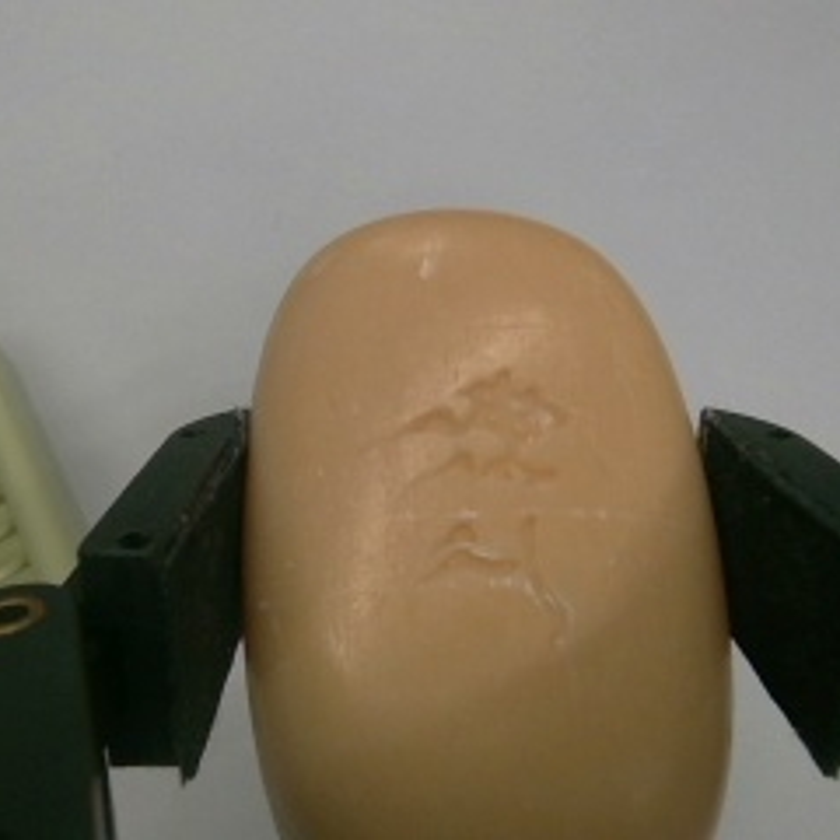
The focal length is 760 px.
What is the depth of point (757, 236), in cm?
25.5
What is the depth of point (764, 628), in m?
0.08
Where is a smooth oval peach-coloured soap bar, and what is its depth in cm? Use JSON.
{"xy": [491, 677], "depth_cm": 7.3}
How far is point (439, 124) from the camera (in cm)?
27.8
